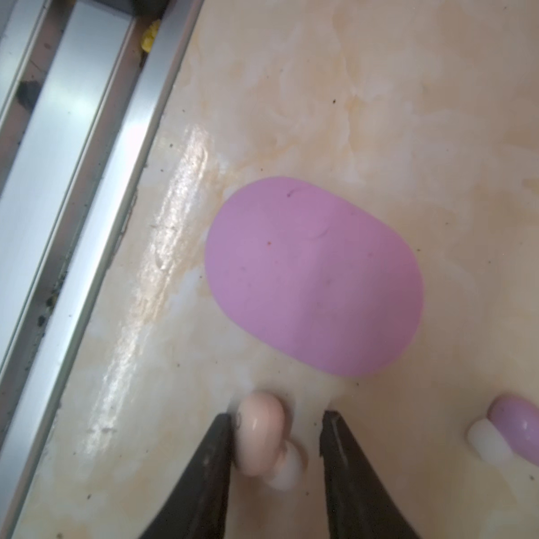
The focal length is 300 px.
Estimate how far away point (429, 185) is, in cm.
10.5
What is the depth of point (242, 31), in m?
0.104
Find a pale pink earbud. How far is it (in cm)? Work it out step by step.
Position in the image: (268, 455)
Opposite edges: (245, 398), (279, 489)
Span in the image = √((279 − 245)² + (489 − 398)²) = 97 px
Actual span ≈ 2.9 cm
Depth = focal length × actual span ÷ span in the image = 300 × 2.9 ÷ 97 = 9.0 cm
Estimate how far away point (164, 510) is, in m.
0.062
